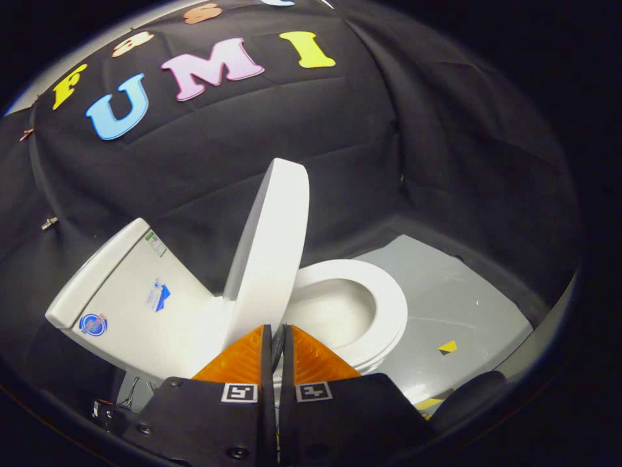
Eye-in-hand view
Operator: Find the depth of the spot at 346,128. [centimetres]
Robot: 77.1
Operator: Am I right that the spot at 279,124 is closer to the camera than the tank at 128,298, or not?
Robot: No.
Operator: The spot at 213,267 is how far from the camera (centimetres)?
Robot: 91.1
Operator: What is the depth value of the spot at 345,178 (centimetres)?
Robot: 89.5
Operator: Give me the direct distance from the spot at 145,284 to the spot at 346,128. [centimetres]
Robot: 90.1
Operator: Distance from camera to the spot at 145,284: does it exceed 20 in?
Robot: No.
